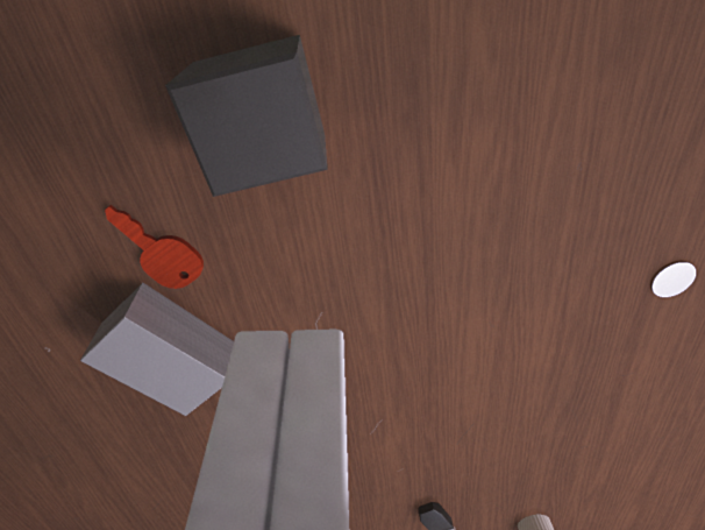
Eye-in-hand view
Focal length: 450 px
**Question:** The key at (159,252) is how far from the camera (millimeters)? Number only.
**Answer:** 183

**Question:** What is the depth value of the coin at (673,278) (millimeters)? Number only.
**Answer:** 213

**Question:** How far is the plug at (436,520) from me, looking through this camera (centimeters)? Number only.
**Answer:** 30.7

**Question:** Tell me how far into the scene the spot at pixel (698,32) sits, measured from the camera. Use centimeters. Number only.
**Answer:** 15.6

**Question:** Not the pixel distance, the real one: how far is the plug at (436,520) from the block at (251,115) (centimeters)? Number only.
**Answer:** 29.4

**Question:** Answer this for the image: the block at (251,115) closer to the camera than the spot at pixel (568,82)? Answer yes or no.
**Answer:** Yes.

